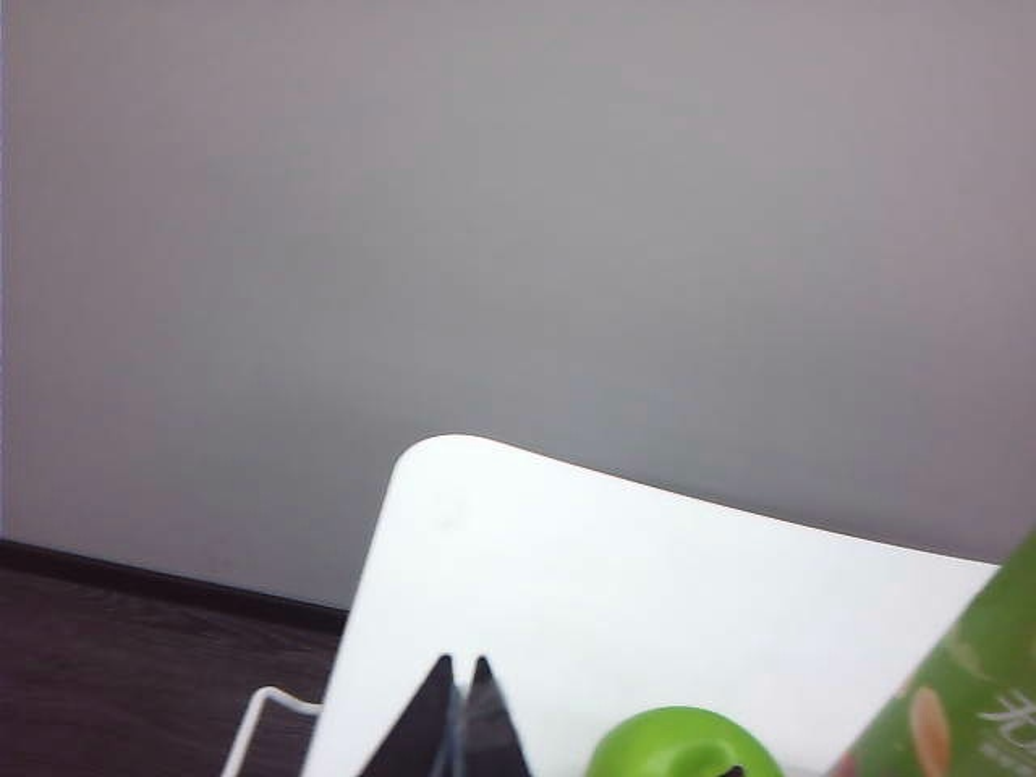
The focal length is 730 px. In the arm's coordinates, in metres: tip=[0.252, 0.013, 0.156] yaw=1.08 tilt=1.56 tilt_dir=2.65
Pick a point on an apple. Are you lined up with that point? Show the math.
Apple: pixel (670, 740)
Going straight down, the gripper lands: below the image
Offset right in the image: about 0.089 m
Offset up in the image: about 0.110 m
Image right, in the arm's axes = (cos(yaw), sin(yaw)) = (cos(1.08), sin(1.08)) = (0.471, 0.882)
Image up, in the arm's axes = (-sin(yaw), cos(yaw)) = (-0.882, 0.471)
Move = offset right * image right + offset up * image up = 0.089 * (0.471, 0.882) + 0.110 * (-0.882, 0.471) = (-0.055, 0.130) m
New position = tip + move = (0.252, 0.013) + (-0.055, 0.130) = (0.197, 0.143) m
Distance to move = sqrt((-0.055)^2 + 0.130^2) = 0.141 m
Lined up (within 0.02 m)? 0.141 >= 0.02, so no
